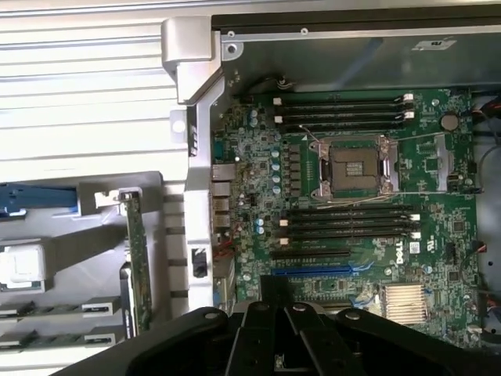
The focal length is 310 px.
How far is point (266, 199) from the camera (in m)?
0.360
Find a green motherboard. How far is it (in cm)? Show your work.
Pixel: (352, 193)
Opposite edges: (229, 219), (475, 217)
Size in pixels = sqrt((475 - 229)**2 + (219 - 217)**2) = 246 px
Actual size ~ 28.6 cm
Distance = focal length * actual size / size in pixels = 310 * 28.6 / 246 = 36.0 cm
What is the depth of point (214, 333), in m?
0.096
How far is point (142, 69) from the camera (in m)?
0.383
